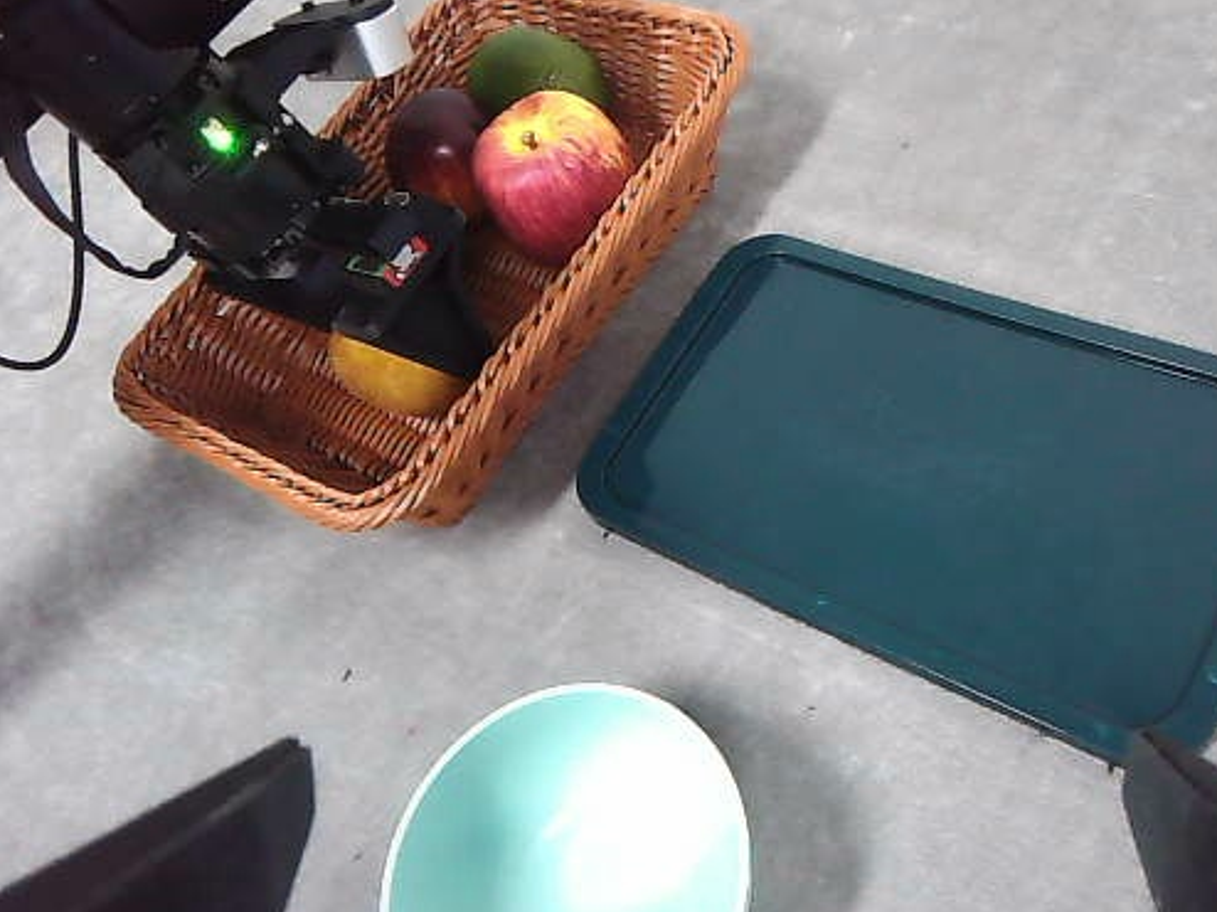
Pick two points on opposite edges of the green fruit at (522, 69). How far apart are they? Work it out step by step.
Physical span ~ 6.4 cm
Edges: (470, 74), (597, 63)
Apparent span = sqrt((597 - 470)**2 + (74 - 63)**2) = 127 px
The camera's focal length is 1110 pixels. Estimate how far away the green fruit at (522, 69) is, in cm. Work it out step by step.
Distance = focal length * physical span / apparent span = 1110 * 6.4 / 127 = 55.9 cm
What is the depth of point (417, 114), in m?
0.529
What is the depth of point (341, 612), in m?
0.483
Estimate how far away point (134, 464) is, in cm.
56.1
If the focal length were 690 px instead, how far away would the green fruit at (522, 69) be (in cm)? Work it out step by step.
Distance = focal length * physical span / apparent span = 690 * 6.4 / 127 = 34.8 cm
